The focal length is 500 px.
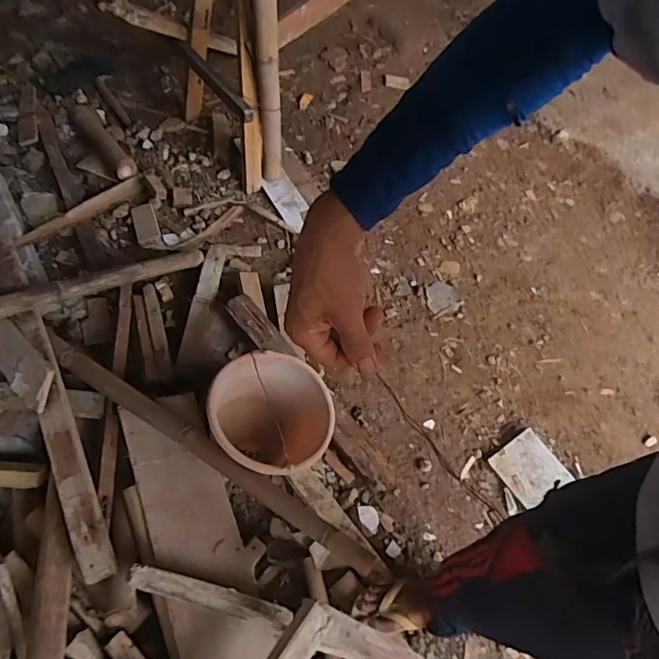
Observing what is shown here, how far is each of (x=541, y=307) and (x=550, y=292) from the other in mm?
54

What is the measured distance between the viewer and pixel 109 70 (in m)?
1.969

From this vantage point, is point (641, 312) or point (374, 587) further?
point (641, 312)

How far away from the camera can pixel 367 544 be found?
1.143 meters

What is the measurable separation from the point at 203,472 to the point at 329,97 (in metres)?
1.457

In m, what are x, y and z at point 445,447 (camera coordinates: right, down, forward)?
(0.295, 0.301, 1.282)

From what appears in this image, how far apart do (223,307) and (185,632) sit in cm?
77.2

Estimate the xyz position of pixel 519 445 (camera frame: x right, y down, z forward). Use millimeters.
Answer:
(482, 292, 1269)

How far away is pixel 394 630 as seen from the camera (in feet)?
3.282

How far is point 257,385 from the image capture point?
1.219 meters

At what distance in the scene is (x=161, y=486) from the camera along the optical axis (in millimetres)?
1042

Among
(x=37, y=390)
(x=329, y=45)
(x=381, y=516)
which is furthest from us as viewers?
(x=329, y=45)

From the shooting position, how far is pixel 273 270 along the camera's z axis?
58.47 inches

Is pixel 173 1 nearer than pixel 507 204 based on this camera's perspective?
No

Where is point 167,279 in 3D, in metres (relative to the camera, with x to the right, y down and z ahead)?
(-0.459, -0.141, 1.424)

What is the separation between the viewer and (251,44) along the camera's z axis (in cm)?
130.3

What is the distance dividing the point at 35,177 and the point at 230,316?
35.93 inches

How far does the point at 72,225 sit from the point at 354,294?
4.611 feet

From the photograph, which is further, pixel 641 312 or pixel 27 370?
pixel 641 312

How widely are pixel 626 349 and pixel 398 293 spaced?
0.679 metres

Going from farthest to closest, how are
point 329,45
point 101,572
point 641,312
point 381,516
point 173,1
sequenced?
point 173,1 → point 329,45 → point 641,312 → point 381,516 → point 101,572

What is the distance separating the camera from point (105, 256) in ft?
4.888

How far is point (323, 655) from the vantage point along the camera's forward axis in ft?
3.316
